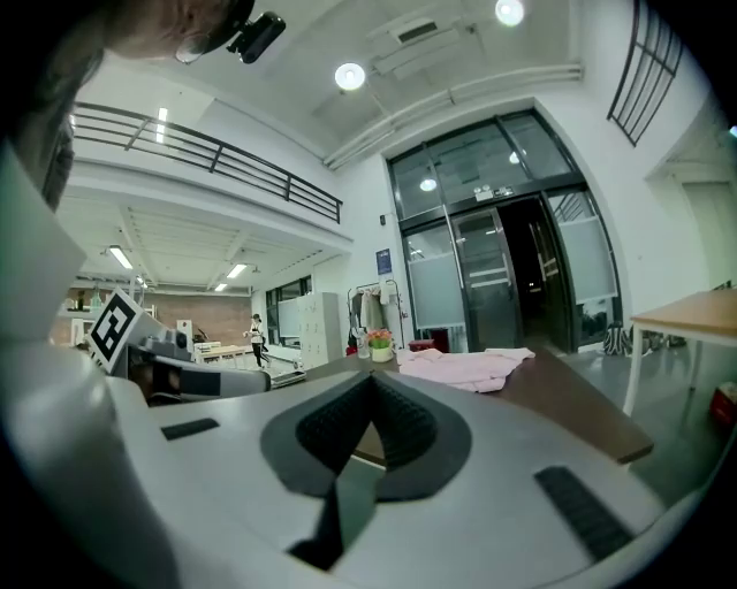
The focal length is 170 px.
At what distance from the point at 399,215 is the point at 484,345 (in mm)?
2872

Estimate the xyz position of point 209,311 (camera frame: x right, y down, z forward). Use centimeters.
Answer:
(-585.8, 83.9, 492.0)

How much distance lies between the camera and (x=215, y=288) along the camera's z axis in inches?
190.46

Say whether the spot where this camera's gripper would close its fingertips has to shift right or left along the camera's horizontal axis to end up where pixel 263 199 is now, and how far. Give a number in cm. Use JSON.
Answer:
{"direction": "left", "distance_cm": 150.3}

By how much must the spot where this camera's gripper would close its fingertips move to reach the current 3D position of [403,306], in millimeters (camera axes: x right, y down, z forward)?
(526, 245, 2644)

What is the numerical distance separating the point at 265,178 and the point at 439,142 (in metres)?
3.55

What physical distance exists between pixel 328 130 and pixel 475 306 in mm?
5014

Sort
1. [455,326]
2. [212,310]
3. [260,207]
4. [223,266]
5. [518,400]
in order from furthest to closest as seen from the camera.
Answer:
[212,310] → [223,266] → [455,326] → [260,207] → [518,400]

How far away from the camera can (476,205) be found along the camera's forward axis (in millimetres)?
2472

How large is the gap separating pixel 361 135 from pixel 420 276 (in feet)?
10.85

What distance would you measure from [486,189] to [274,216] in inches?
132.98

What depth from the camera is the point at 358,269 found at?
350.8 centimetres

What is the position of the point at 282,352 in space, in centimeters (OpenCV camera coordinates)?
(-304.9, 222.9, 542.1)

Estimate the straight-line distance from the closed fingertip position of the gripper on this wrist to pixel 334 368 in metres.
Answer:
0.92

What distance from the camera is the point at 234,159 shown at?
1881mm

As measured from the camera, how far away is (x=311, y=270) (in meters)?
4.47

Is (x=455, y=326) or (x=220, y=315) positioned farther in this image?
(x=220, y=315)

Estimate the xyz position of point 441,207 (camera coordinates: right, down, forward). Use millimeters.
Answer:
(1255, -1438, 2826)

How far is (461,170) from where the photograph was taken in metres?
2.73

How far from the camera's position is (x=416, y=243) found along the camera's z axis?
321.4cm

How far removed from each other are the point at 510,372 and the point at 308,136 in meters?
5.07

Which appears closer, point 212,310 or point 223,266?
point 223,266

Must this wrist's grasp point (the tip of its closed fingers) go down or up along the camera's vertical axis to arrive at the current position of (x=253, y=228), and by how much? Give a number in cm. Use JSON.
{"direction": "up", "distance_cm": 89.5}

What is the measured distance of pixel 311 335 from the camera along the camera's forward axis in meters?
3.56

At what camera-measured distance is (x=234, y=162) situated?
6.289 ft

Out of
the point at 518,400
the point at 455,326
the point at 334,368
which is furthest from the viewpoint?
the point at 455,326

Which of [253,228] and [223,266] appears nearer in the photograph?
[253,228]
